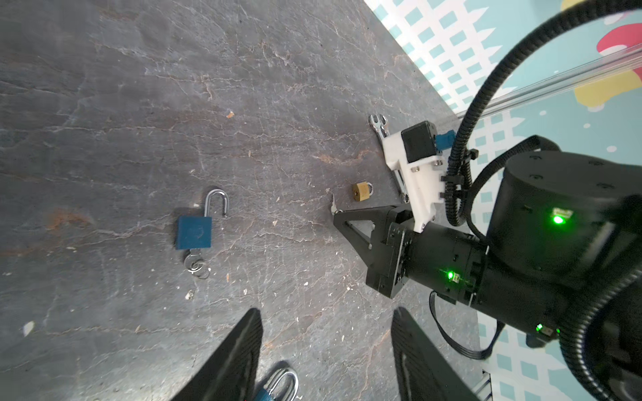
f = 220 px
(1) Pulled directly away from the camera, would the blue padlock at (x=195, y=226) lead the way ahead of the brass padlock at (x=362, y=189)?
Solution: no
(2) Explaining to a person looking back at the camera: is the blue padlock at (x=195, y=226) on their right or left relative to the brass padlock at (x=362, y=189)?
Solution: right
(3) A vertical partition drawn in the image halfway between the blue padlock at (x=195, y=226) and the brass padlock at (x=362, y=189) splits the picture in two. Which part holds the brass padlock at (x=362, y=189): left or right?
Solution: right
